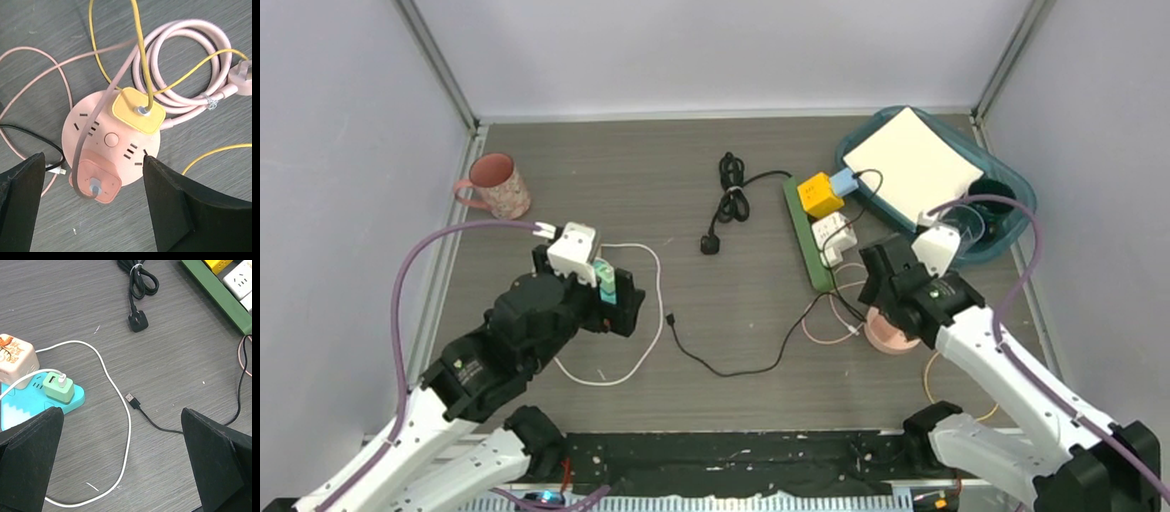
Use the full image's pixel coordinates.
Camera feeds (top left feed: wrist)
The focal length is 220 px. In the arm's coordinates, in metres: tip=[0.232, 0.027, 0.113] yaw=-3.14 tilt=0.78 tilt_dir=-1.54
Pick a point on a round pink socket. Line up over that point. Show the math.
Round pink socket: pixel (111, 137)
Going straight down, the gripper lands at: (96, 145)
Offset right in the picture ~ 0.014 m
Offset up in the picture ~ 0.008 m
Picture right, in the arm's axes = (cos(yaw), sin(yaw)) = (cos(-3.14), sin(-3.14)) = (-1.000, -0.002)
Picture up, in the arm's axes = (-sin(yaw), cos(yaw)) = (0.002, -1.000)
Move = offset right * picture right + offset up * picture up = 0.014 * (-1.000, -0.002) + 0.008 * (0.002, -1.000) = (-0.014, -0.008) m
New position = tip + move = (0.232, 0.027) + (-0.014, -0.008) = (0.218, 0.019) m
Distance to move = sqrt((-0.014)**2 + (-0.008)**2) = 0.016 m
Lined up before the move (within 0.02 m)? 0.016 < 0.02, so yes
